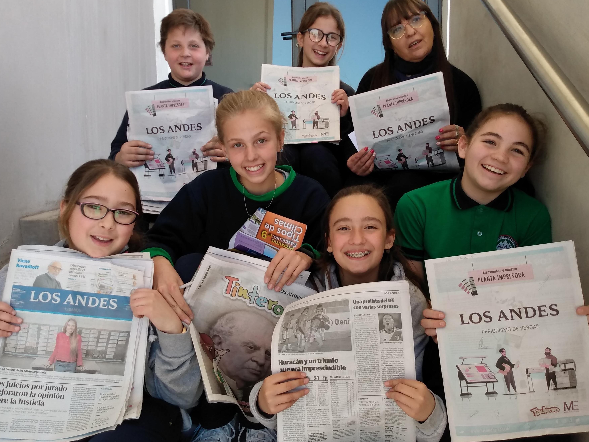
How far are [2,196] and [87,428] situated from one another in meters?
1.33

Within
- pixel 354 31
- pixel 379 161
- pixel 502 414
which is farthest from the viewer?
pixel 354 31

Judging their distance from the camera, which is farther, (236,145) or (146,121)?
(146,121)

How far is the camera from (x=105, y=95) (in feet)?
9.49

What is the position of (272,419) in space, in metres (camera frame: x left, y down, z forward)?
(0.05, 0.47, 1.11)

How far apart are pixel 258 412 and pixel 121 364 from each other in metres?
0.34

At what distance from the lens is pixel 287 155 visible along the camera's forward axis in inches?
80.6

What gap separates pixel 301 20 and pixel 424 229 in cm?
129

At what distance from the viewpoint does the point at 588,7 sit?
1072 millimetres

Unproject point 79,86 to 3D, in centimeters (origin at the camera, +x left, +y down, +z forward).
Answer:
(118, -74, 259)

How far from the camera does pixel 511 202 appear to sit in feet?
4.61

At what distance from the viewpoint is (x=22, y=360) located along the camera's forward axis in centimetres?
107

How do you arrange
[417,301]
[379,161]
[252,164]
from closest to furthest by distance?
[417,301] < [252,164] < [379,161]

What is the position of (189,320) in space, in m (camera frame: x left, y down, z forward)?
(0.27, 0.25, 1.20)

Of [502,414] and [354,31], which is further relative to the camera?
[354,31]

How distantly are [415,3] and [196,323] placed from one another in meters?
1.56

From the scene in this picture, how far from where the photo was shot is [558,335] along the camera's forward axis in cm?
103

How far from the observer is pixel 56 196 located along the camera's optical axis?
2394mm

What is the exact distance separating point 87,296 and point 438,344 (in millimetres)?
819

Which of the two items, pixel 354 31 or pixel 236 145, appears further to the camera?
pixel 354 31

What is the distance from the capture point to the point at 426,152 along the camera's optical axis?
69.9 inches

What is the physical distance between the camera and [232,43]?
4.09m

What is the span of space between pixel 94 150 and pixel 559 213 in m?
2.44
